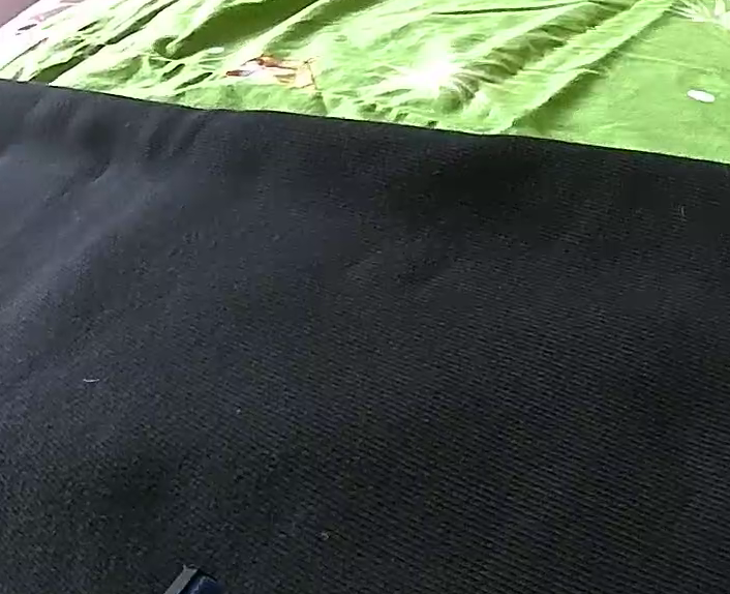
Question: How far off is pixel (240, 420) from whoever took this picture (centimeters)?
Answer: 14.1

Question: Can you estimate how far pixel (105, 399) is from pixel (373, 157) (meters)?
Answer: 0.107

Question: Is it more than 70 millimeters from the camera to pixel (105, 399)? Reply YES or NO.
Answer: YES

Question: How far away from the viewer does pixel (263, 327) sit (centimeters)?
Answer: 16.1

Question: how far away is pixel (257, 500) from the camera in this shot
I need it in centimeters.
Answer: 12.6

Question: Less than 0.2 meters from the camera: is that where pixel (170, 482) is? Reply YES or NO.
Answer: YES

